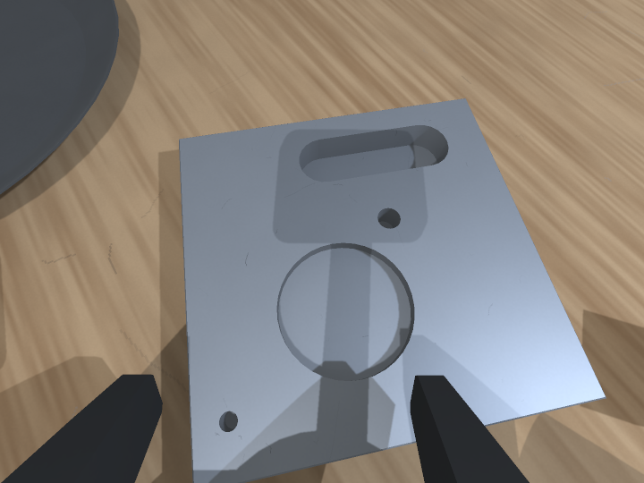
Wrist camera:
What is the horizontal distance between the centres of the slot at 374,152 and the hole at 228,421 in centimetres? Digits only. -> 11
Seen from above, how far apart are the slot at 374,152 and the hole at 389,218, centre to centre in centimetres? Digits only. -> 3
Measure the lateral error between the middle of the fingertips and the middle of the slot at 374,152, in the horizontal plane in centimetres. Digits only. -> 9
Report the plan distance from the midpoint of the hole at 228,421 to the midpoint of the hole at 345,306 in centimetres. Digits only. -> 5
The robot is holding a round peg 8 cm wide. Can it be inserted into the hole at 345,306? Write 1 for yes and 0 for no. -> 0
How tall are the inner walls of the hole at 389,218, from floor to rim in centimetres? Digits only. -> 1
